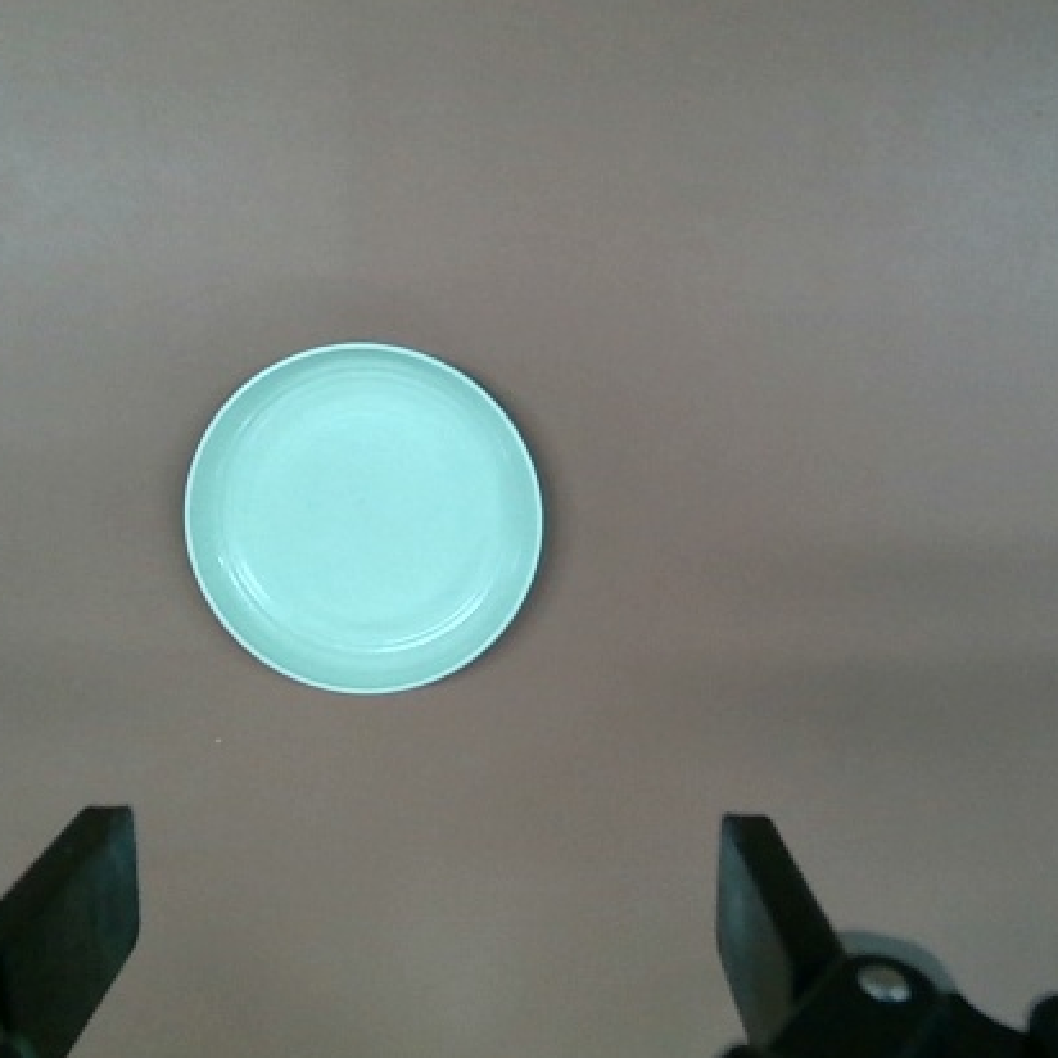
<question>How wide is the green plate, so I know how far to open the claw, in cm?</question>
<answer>19.9</answer>
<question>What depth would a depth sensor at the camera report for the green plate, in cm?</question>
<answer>57.1</answer>
